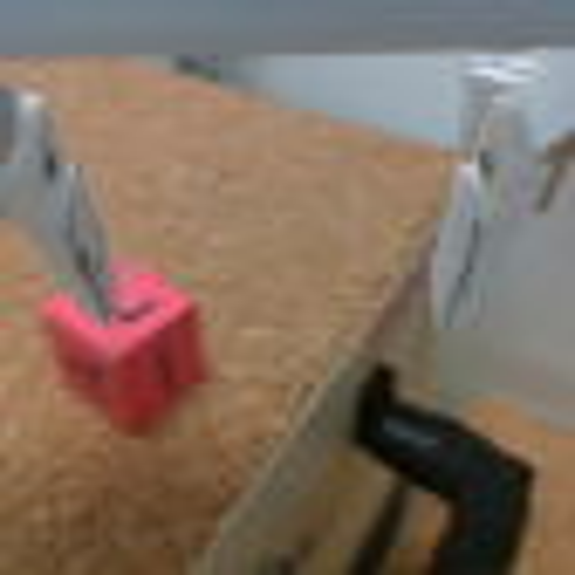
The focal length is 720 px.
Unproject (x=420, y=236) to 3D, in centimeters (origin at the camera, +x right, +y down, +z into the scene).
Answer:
(5.4, -2.2, 30.6)

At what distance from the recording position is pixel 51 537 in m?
0.205

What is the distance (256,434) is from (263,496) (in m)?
0.019

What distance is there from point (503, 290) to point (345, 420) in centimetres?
20.8

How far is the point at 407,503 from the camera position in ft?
1.650

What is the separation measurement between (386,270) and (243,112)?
0.470ft

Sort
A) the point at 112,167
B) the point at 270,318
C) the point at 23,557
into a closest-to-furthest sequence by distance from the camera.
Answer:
the point at 23,557 < the point at 270,318 < the point at 112,167

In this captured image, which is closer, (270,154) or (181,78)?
(270,154)

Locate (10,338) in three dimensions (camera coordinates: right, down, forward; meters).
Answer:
(-0.102, 0.018, 0.261)

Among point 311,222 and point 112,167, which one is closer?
point 311,222

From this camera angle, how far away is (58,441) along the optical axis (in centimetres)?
22.9

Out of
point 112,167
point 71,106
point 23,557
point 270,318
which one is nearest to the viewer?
point 23,557

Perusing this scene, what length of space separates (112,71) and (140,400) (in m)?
0.260

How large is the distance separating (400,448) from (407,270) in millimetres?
74

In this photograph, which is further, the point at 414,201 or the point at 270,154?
the point at 270,154

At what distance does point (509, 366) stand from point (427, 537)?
13.5 cm

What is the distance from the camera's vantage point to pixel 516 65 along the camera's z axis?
372mm

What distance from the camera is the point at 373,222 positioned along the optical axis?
31.4 cm

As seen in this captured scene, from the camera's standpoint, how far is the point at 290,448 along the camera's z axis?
0.768 ft

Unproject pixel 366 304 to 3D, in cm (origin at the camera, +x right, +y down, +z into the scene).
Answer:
(2.8, 0.6, 27.6)

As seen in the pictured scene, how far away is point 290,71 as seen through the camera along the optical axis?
1.959 ft

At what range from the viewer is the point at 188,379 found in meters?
0.239

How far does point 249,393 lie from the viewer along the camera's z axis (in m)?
0.243
